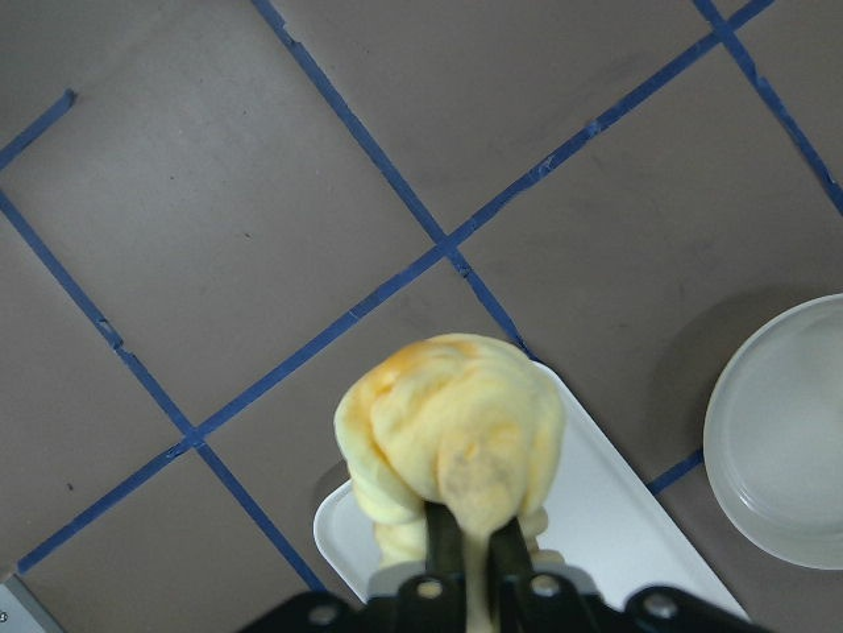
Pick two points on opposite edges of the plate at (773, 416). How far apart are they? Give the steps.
True size ≈ 17.2 cm
Edge pixels: (773, 319), (773, 554)
Size in the image = 554 - 319 = 235 px
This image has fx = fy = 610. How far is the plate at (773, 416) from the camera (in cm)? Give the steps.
Distance = focal length * true size / size in the image = 610 * 17.2 / 235 = 44.6 cm
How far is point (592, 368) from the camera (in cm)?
44.8
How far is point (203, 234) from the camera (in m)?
0.446
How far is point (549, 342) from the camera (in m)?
0.447
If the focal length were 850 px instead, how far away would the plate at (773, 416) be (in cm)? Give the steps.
Distance = focal length * true size / size in the image = 850 * 17.2 / 235 = 62.2 cm
